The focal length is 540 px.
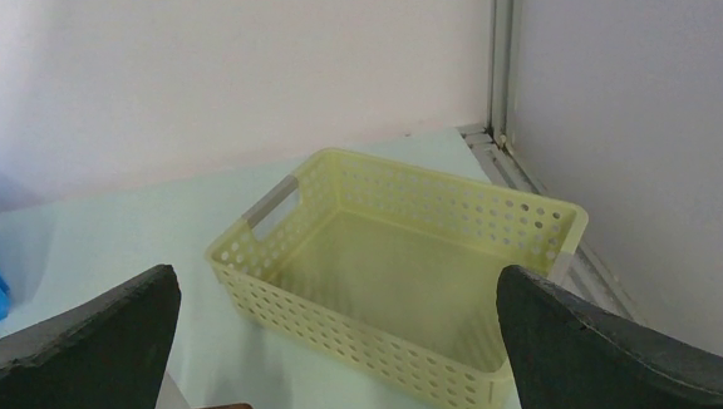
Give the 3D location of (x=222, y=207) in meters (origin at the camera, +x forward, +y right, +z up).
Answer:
(0.683, -0.178, -0.004)

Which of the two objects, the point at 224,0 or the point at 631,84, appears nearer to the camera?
the point at 631,84

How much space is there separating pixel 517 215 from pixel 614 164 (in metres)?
0.113

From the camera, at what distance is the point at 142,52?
26.63 inches

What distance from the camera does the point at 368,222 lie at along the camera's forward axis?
62.7 centimetres

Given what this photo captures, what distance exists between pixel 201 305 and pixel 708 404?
0.531 m

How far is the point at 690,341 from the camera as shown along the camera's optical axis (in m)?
0.482

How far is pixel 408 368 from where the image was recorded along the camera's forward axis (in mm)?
414

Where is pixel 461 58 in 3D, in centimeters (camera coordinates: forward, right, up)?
(76.2, 13.8, 20.3)

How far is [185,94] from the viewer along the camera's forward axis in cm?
71.9

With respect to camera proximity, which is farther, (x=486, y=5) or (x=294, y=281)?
(x=486, y=5)

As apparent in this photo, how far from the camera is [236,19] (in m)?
0.675

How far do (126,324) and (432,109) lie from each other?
72.7 cm

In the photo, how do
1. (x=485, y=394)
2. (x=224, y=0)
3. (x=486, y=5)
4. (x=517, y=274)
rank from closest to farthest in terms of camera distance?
1. (x=517, y=274)
2. (x=485, y=394)
3. (x=224, y=0)
4. (x=486, y=5)

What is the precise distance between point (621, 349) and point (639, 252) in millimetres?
503

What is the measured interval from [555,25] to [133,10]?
19.55 inches

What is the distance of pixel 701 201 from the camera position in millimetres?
442

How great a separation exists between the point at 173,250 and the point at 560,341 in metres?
0.580

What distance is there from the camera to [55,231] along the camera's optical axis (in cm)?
68.2

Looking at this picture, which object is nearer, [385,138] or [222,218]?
[222,218]

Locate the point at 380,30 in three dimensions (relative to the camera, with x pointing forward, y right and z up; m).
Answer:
(0.718, 0.025, 0.229)

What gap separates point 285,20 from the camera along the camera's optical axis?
2.256 feet

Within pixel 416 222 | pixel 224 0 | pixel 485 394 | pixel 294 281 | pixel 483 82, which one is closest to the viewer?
pixel 485 394
